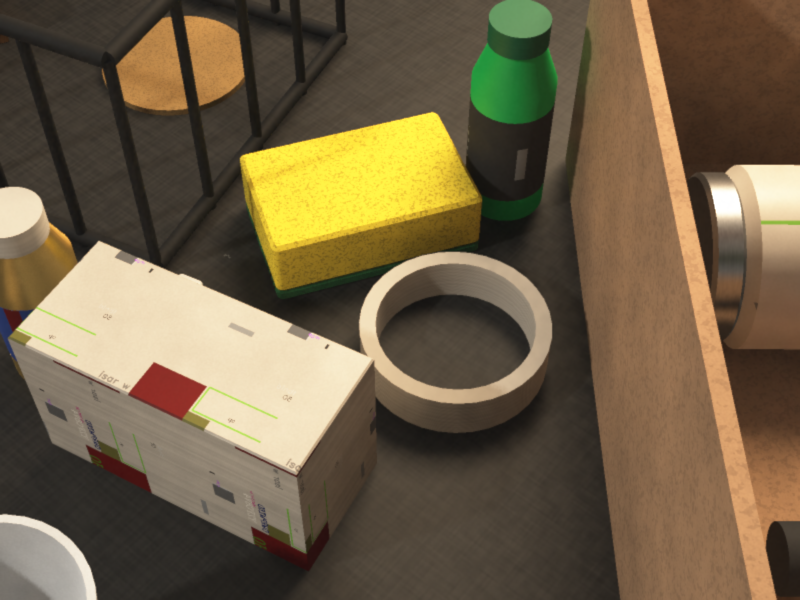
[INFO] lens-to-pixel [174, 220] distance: 25 inches
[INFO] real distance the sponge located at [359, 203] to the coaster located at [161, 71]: 8 inches
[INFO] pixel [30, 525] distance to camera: 16 inches
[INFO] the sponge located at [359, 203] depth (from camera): 23 inches
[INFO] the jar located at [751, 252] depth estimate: 20 inches
